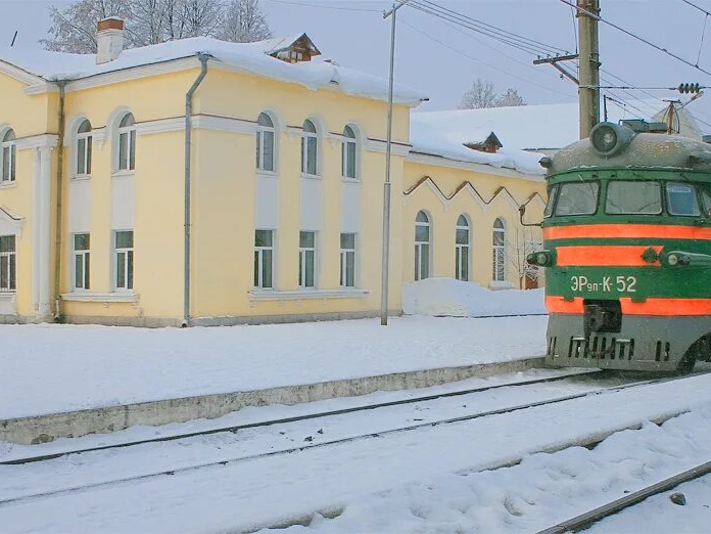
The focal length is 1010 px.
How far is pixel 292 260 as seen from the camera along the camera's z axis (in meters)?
24.1

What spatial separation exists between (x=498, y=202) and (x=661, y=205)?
20.4 meters

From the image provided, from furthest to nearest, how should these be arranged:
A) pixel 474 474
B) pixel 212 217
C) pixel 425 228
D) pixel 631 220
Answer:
pixel 425 228 → pixel 212 217 → pixel 631 220 → pixel 474 474

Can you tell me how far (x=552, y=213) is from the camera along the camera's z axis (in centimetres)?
1384

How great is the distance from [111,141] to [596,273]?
1425 centimetres

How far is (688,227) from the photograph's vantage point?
12803 millimetres

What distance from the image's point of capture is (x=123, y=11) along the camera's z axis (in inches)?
1675

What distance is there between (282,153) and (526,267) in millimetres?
12686

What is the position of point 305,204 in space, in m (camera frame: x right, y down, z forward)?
(-1.19, -1.52, 24.59)

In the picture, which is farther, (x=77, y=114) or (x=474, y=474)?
(x=77, y=114)

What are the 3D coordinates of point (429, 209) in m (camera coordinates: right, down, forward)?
(2.23, -1.74, 30.47)

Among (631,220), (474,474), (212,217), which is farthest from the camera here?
(212,217)

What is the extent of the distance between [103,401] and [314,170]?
598 inches

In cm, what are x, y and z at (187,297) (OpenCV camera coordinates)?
(-356, 64, 2181)

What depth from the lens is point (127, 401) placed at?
10436mm

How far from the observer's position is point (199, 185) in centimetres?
2199

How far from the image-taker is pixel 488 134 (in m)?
35.2

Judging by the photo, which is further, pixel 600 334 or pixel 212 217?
pixel 212 217

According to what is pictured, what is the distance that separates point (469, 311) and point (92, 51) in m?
23.6

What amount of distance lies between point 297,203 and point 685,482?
17804mm

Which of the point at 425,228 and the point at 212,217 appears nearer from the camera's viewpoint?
the point at 212,217

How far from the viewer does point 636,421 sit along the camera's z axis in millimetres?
8611

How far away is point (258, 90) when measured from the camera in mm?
23144
